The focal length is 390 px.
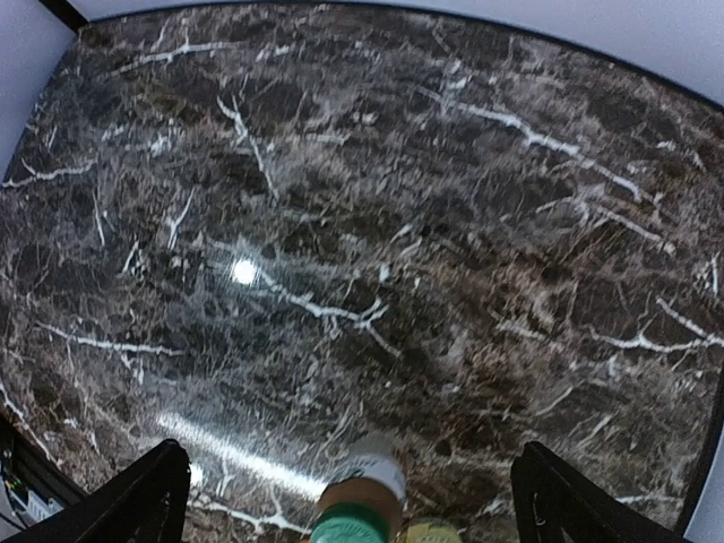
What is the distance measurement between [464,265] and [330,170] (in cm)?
16.1

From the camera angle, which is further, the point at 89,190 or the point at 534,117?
the point at 89,190

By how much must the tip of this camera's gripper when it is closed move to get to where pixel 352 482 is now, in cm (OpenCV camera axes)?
(0.0, 6.8, 10.7)

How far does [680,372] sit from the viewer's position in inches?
11.21

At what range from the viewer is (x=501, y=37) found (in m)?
0.38

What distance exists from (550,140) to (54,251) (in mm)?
636

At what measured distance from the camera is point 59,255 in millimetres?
431

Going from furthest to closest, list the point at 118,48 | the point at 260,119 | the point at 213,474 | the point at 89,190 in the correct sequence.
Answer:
the point at 118,48 > the point at 89,190 > the point at 260,119 > the point at 213,474

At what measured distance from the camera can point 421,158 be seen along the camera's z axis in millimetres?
366

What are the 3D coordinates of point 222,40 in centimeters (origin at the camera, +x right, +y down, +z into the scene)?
(-17.6, -31.6, 44.4)

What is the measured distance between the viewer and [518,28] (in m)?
0.38

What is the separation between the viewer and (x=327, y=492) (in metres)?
0.20

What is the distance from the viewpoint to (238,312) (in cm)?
37.0

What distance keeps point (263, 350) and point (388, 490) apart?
19.9 cm

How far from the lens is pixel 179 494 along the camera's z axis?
85 mm

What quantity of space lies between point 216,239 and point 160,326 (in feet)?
0.38

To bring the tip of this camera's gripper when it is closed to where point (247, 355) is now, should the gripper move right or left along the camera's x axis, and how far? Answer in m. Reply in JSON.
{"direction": "left", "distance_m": 0.101}

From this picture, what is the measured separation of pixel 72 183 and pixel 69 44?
369 millimetres

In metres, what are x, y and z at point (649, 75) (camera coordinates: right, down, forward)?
(0.372, -0.245, 0.339)

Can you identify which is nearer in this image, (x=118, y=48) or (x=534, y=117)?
(x=534, y=117)

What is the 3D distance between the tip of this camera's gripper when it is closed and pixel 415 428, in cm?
25.3

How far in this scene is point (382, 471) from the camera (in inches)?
8.77

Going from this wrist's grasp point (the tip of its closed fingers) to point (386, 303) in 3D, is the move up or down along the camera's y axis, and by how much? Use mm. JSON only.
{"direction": "up", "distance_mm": 24}

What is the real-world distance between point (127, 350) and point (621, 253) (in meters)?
0.54

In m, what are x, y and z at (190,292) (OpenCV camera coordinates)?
(-0.169, 0.021, 0.383)

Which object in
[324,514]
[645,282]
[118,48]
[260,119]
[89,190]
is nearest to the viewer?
[324,514]

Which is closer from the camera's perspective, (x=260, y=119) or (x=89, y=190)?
(x=260, y=119)
